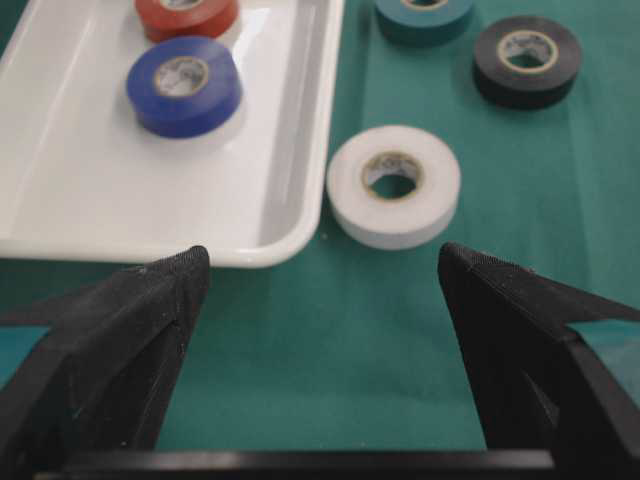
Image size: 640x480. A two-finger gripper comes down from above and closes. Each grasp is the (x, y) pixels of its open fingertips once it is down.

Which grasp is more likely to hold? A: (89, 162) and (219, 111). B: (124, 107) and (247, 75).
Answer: B

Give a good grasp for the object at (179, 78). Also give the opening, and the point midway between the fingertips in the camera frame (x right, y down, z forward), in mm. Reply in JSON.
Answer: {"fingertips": [[124, 116], [249, 71]], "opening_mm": 90, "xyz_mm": [-85, -96, 433]}

